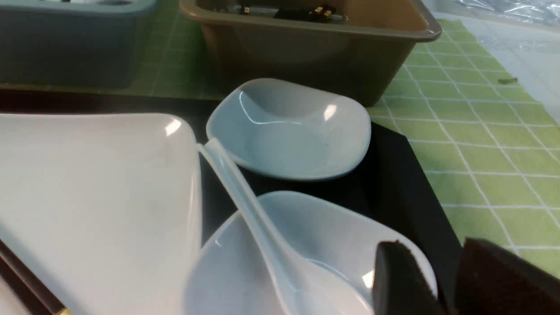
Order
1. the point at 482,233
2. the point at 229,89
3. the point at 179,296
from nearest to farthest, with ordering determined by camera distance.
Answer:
the point at 179,296 → the point at 482,233 → the point at 229,89

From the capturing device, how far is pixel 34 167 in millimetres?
294

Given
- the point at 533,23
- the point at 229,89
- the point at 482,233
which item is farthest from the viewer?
the point at 533,23

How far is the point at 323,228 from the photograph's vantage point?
0.839 feet

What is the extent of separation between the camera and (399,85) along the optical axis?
46.8 cm

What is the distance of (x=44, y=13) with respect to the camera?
1.033ft

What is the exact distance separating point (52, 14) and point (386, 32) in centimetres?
26.6

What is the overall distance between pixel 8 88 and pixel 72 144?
117 mm

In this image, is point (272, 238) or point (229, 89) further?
point (229, 89)

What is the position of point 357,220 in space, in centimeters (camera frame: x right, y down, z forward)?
(4.9, 4.0, 25.2)

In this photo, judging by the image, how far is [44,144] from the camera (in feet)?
1.026

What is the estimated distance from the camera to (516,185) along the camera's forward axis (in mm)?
346

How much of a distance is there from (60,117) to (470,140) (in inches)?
14.53

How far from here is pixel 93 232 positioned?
25.4 cm

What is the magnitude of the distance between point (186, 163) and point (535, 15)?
691 millimetres

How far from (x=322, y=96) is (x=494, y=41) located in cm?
37.2

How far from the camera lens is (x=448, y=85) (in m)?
0.477

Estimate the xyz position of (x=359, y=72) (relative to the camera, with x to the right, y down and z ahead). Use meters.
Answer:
(0.075, -0.080, 0.382)

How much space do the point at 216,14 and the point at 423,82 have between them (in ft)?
0.873

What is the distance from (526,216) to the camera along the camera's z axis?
0.317 metres

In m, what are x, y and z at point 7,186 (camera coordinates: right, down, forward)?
(-0.186, 0.020, 0.279)

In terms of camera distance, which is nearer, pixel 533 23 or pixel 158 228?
pixel 158 228

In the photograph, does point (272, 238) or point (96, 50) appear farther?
point (96, 50)
